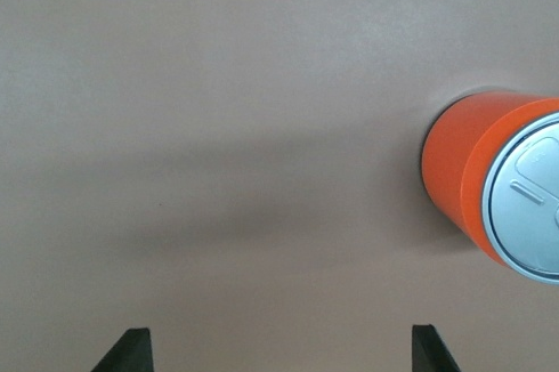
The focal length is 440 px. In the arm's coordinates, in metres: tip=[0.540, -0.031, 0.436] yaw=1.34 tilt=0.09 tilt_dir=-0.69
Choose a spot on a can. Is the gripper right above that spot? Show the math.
Can: pixel (553, 182)
Spot straight below the gripper: (313, 152)
Error right in the picture ≈ 0.219 m
Error up in the picture ≈ 0.003 m
Picture right, in the arm's axes = (cos(yaw), sin(yaw)) = (cos(1.34), sin(1.34)) = (0.229, 0.973)
Picture up, in the arm's axes = (-sin(yaw), cos(yaw)) = (-0.973, 0.229)
Move = error right * picture right + error up * picture up = 0.219 * (0.229, 0.973) + 0.003 * (-0.973, 0.229) = (0.047, 0.214) m
Goal = tip + move = (0.540, -0.031) + (0.047, 0.214) = (0.587, 0.183) m
Distance to move = sqrt(0.047^2 + 0.214^2) = 0.219 m
Lined up (within 0.02 m)? 0.219 >= 0.02, so no
